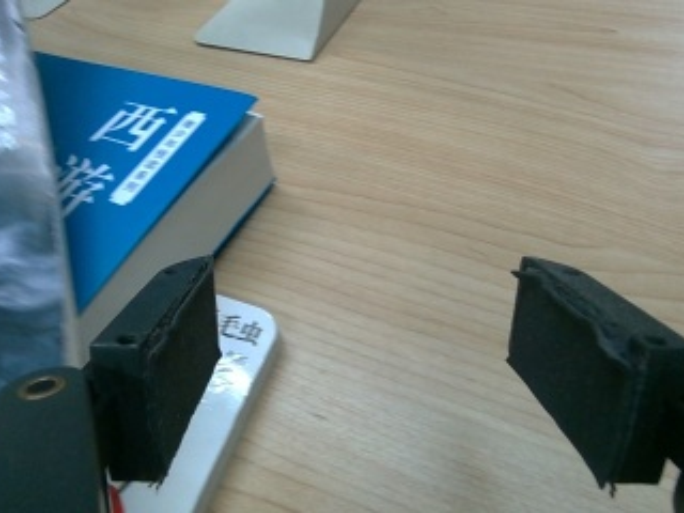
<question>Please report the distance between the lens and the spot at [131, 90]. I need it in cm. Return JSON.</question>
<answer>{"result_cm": 17.6}</answer>
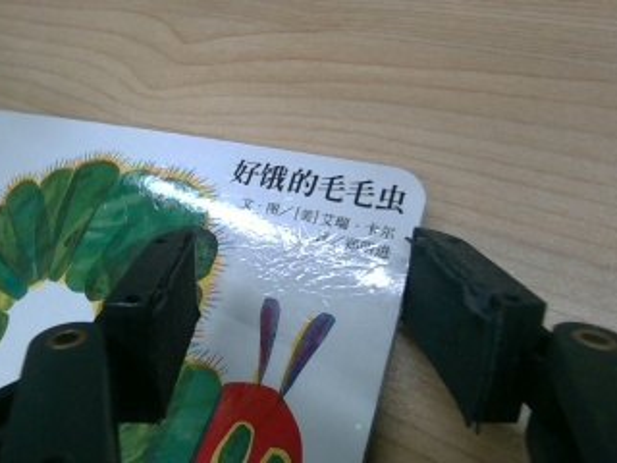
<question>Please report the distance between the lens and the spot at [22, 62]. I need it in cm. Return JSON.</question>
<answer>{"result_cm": 19.7}</answer>
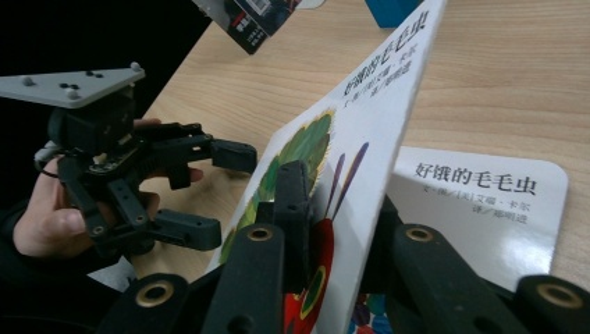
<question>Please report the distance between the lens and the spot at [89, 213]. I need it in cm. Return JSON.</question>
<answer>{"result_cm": 18.5}</answer>
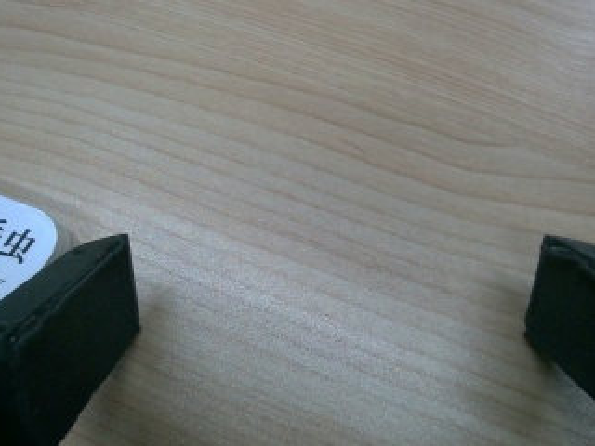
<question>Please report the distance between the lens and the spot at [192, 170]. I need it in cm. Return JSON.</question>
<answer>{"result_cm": 11.4}</answer>
